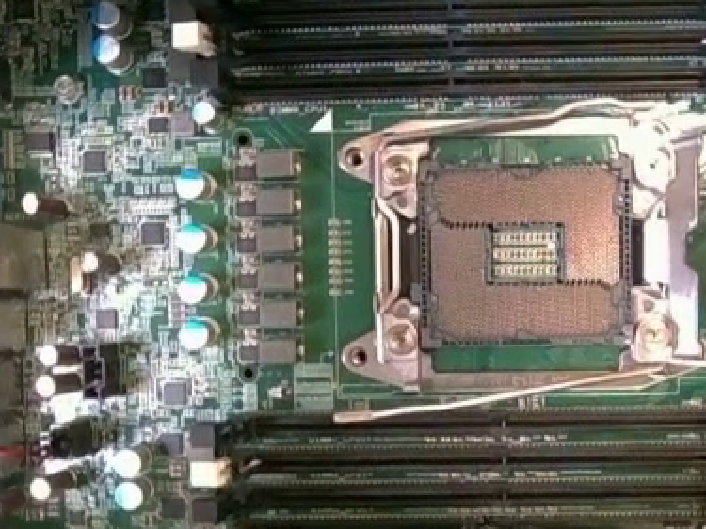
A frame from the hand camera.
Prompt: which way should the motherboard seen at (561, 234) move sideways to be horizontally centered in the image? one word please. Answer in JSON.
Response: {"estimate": "left"}

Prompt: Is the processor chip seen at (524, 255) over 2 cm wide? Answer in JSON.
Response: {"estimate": true}

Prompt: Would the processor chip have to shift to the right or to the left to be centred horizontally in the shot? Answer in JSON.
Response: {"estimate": "left"}

